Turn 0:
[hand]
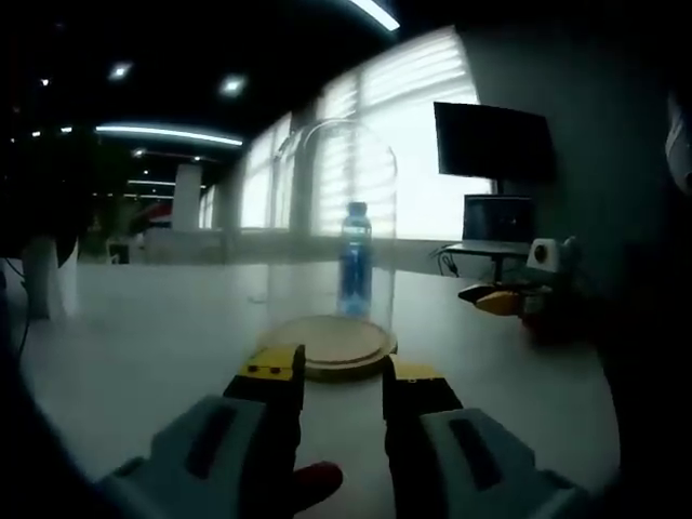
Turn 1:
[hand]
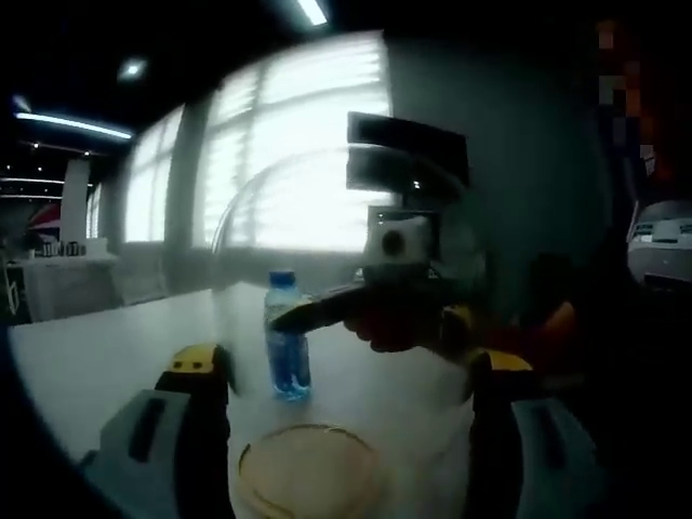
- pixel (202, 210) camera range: 71in
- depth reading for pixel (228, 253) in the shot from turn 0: 41in
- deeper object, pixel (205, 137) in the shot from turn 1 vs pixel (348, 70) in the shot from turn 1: Pixel (205, 137) in the shot from turn 1
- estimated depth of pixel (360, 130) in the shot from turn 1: 35in
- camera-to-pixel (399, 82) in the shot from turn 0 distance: 64in
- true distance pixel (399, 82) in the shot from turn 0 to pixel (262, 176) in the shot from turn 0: 114in
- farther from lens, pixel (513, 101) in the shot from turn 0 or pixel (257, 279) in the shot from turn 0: Pixel (513, 101) in the shot from turn 0
